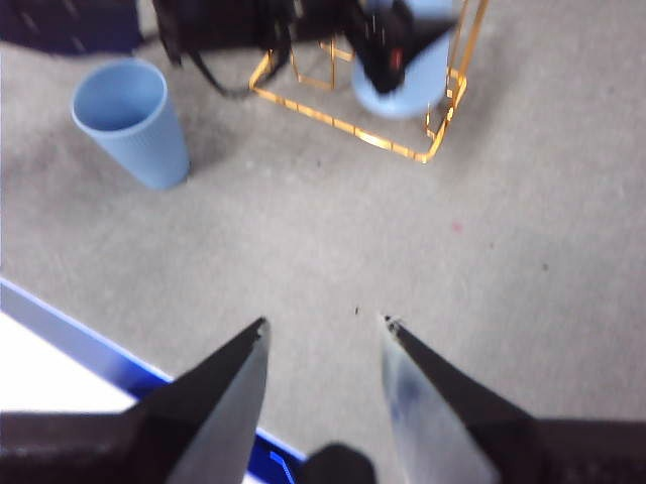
Judging by depth only, is the surface at [178, 286] nearer to the viewer than the rack at [343, 126]? Reply YES or NO. Answer: YES.
What is the depth value of the surface at [488, 95]? Report lengths in m. Just the number. Answer: 0.524
How far into the scene is the surface at [267, 232], counting from the camera? Report lengths in m. Just the number. Answer: 0.456
Tell me if the surface at [395, 291] is nearer to the camera than 0.2 metres. Reply YES or NO. Answer: NO.
How big is the depth gap between the surface at [274, 86] and the surface at [228, 443]? Report lengths in m. Just the number. Answer: 0.441
Give the depth of the surface at [523, 142] relative to the camera. Report lengths in m. Just the number. Answer: 0.496
